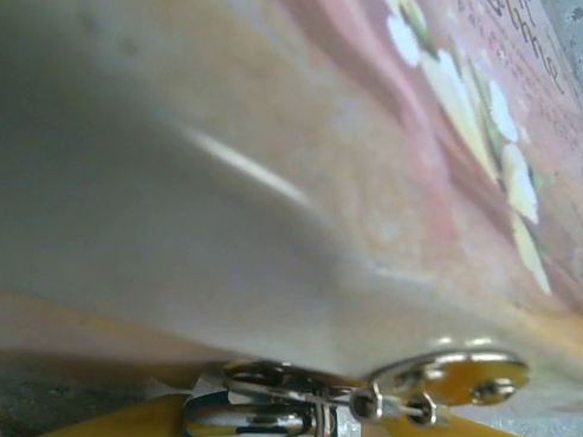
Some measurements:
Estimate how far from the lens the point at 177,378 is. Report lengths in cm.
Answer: 8.6 centimeters or so.
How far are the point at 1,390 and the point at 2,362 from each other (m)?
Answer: Around 0.015 meters.
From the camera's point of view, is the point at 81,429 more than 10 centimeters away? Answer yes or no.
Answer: no
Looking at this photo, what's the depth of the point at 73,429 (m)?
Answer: About 0.071 meters from the camera.
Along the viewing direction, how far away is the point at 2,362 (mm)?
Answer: Roughly 70 millimeters.
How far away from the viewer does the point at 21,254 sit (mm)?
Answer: Approximately 44 millimeters.
